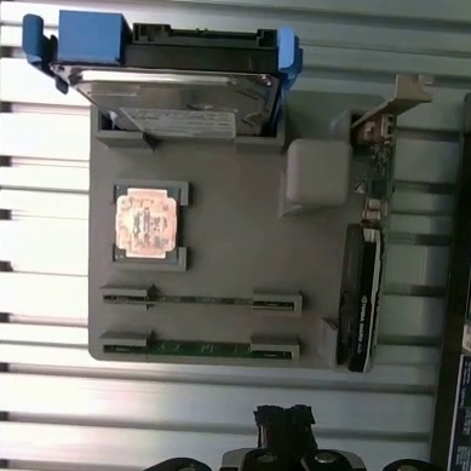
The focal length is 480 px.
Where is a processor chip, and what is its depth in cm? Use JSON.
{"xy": [147, 212], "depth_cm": 33.9}
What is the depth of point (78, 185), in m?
0.357
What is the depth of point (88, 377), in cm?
37.2
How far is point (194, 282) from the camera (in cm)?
35.6
